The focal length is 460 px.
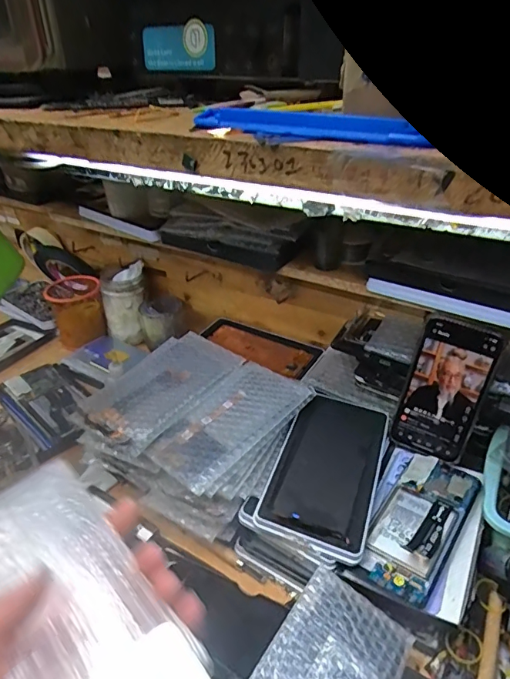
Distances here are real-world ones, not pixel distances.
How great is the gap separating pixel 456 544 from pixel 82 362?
1.836ft

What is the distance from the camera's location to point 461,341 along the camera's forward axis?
0.457 m

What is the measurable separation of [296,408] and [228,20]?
1.165 feet

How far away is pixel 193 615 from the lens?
9.81 inches

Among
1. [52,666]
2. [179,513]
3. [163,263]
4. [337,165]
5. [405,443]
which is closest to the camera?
[337,165]

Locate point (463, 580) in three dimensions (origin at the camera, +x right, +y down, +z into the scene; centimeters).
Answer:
(18.0, 20.8, 40.1)

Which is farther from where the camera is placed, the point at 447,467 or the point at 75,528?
the point at 447,467

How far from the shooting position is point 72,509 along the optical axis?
0.289 m

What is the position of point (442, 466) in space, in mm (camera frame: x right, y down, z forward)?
(196, 132, 484)

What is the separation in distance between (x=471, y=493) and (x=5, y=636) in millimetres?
399

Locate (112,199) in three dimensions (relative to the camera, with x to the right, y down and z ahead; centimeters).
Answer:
(-20.8, -20.4, 67.6)

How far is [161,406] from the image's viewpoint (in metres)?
0.478

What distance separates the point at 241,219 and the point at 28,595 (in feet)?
1.360

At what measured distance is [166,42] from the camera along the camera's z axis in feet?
0.986

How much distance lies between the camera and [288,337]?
66.9 centimetres

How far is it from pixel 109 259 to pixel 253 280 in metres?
0.300

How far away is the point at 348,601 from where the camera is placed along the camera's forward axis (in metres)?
0.382

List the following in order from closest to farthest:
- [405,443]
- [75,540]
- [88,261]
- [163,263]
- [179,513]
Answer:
[75,540] < [179,513] < [405,443] < [163,263] < [88,261]

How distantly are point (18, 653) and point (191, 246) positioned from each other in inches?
18.91

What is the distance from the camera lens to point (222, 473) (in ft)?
1.427

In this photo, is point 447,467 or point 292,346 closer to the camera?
point 447,467

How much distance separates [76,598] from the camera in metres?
0.242
